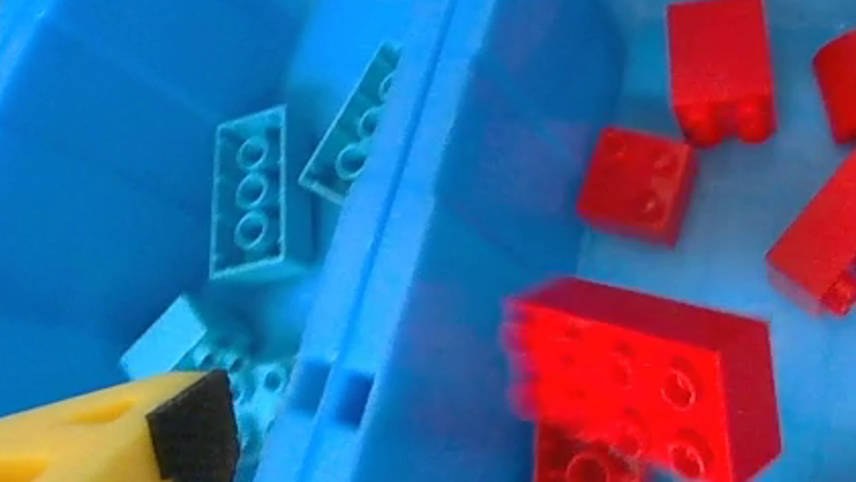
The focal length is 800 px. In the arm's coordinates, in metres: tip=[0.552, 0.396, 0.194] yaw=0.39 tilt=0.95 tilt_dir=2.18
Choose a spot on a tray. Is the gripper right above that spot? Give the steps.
Tray: at (35, 29)
Spot straight below the gripper: (667, 459)
Offset right in the image ≈ -0.184 m
Offset up in the image ≈ 0.124 m
Image right, in the arm's axes = (cos(yaw), sin(yaw)) = (cos(0.39), sin(0.39)) = (0.925, 0.380)
Image up, in the arm's axes = (-sin(yaw), cos(yaw)) = (-0.380, 0.925)
Move = offset right * image right + offset up * image up = -0.184 * (0.925, 0.380) + 0.124 * (-0.380, 0.925) = (-0.217, 0.045) m
Goal = tip + move = (0.552, 0.396) + (-0.217, 0.045) = (0.335, 0.441) m
Distance to move = sqrt((-0.217)^2 + 0.045^2) = 0.222 m
Lined up (within 0.02 m)? 0.222 >= 0.02, so no
